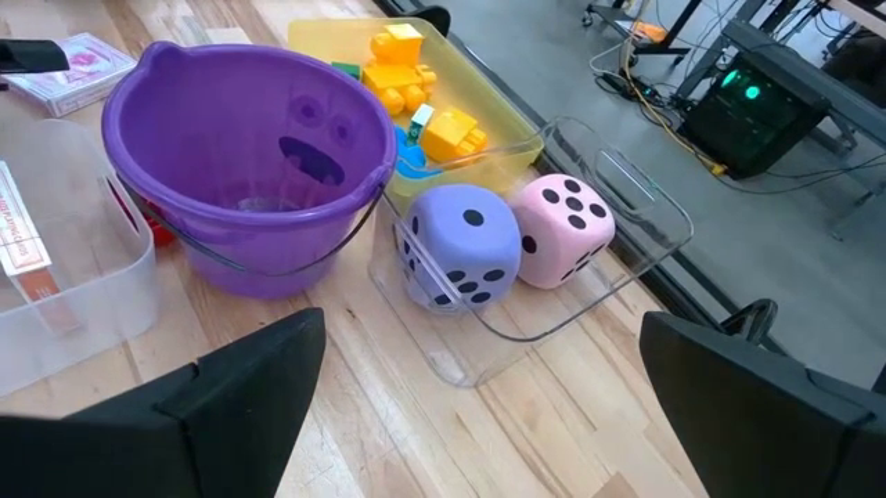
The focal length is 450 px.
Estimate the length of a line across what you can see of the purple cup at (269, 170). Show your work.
Physical size ≈ 16.1 cm
Opposite edges: (128, 74), (351, 227)
Apparent size = sqrt((351 - 128)^2 + (227 - 74)^2) = 270 px
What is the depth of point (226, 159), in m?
0.35
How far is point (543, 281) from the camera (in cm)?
41.9
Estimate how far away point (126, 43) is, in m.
0.48
